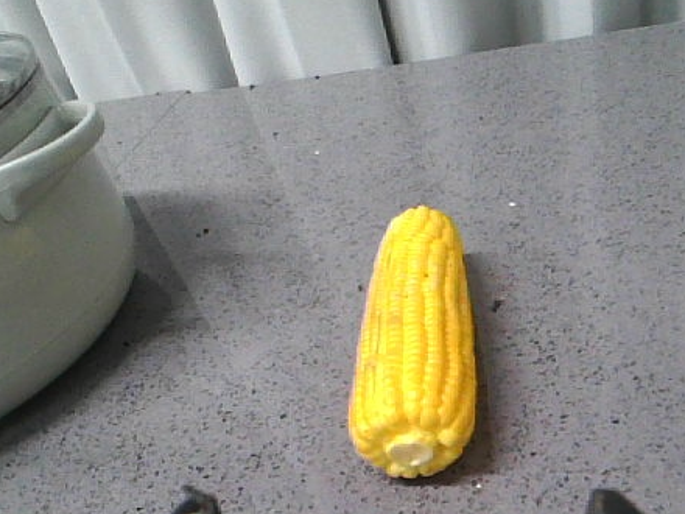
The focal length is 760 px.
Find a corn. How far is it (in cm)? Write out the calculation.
Pixel: (414, 343)
Edges: (359, 335), (475, 350)
Span in pixels = √((475 - 359)² + (350 - 335)²) = 117 px
Actual span ≈ 4.9 cm
Depth = focal length × actual span / span in pixels = 760 × 4.9 / 117 = 31.8 cm
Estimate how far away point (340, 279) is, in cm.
43.4
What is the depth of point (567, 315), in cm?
36.7
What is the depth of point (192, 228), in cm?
52.2
